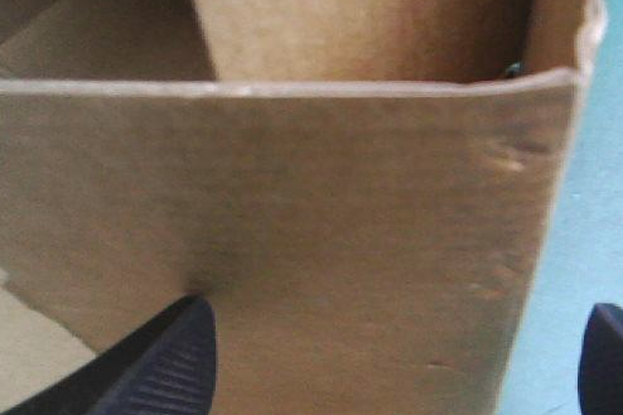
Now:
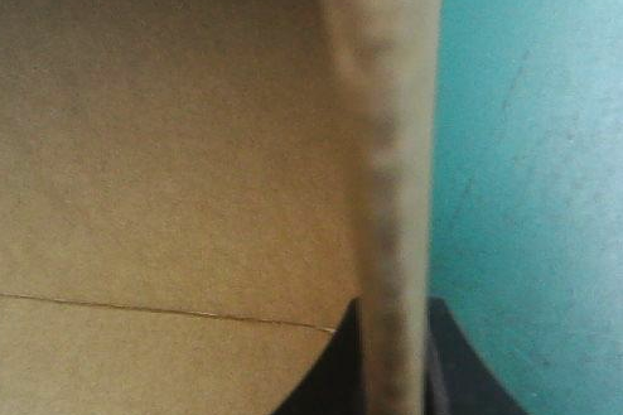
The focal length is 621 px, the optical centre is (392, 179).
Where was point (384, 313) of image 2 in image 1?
on the gripper
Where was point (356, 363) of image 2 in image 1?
on the gripper
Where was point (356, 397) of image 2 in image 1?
on the gripper
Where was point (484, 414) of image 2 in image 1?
on the gripper
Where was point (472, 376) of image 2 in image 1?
on the gripper
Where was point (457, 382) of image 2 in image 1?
on the gripper
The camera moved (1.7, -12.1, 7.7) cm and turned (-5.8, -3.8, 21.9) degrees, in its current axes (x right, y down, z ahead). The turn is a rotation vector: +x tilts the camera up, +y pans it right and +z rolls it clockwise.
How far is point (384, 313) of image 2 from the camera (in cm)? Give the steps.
Match in image 1: it moves with the camera, so can't triangulate
Estimated depth: about 10.9 cm
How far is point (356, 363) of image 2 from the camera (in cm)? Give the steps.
Match in image 1: it moves with the camera, so can't triangulate
Estimated depth: about 9.2 cm
